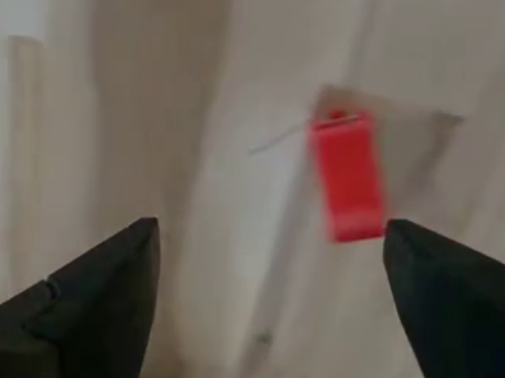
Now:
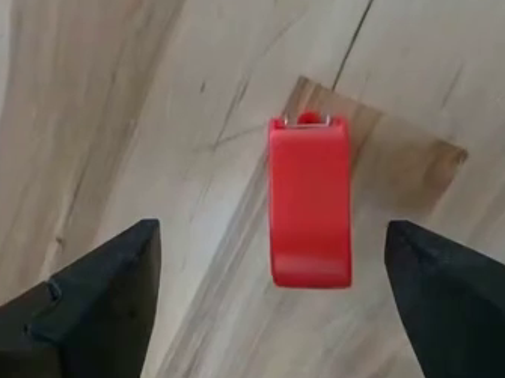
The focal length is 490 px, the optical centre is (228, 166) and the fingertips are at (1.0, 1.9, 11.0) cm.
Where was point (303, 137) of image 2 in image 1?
[334, 134]
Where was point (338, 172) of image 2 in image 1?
[368, 156]
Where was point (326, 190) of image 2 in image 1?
[362, 170]
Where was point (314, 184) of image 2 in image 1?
[352, 167]
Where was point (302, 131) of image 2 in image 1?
[332, 129]
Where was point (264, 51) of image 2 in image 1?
[293, 70]
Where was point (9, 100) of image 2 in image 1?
[103, 136]
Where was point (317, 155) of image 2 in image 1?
[346, 144]
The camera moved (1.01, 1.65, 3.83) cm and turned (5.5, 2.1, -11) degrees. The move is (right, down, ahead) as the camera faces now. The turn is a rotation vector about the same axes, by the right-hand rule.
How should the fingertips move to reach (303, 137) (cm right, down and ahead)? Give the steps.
Same point in image 1: (334, 134)
Lens distortion: small
With the camera's turn undone = (334, 134) rotated by (-5.5, -2.1, 11) degrees = (315, 200)
Shift in y = 200 − 137 = 63 px
Pixels from centre = 200 − 166 = 34 px
Depth = (focal length × move down − pixels from centre × move ahead) ÷ shift = (490 × 1.65 − 34 × 3.83) ÷ 63 = (808.5 − 130.22) ÷ 63 = 678.28 ÷ 63 = 10.8 cm
Right of the camera = (x − centre x) × depth ÷ focal length = (303 − 228) × 10.8 ÷ 490 = 1.7 cm
Down from the camera = (y − centre y) × depth ÷ focal length = (137 − 166) × 10.8 ÷ 490 = -0.6 cm
Offset = (right, down, depth) − fingertips = (1.7, -0.6, 10.8) − (1.0, 1.9, 11.0) = (0.7, -2.5, -0.2) cm
Between the fingers? no
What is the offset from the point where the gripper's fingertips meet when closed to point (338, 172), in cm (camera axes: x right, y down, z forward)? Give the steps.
Same point in image 1: (368, 156)
Lens distortion: small
With the camera's turn undone = (368, 156) rotated by (-5.5, -2.1, 11) degrees = (344, 228)
Shift in y = 228 − 172 = 56 px
Pixels from centre = 228 − 166 = 62 px
Depth = (focal length × move down − pixels from centre × move ahead) ÷ shift = (490 × 1.65 − 62 × 3.83) ÷ 56 = (808.5 − 237.46) ÷ 56 = 571.04 ÷ 56 = 10.2 cm
Right of the camera = (x − centre x) × depth ÷ focal length = (338 − 228) × 10.2 ÷ 490 = 2.3 cm
Down from the camera = (y − centre y) × depth ÷ focal length = (172 − 166) × 10.2 ÷ 490 = 0.1 cm
Offset = (right, down, depth) − fingertips = (2.3, 0.1, 10.2) − (1.0, 1.9, 11.0) = (1.3, -1.8, -0.8) cm
Between the fingers? no
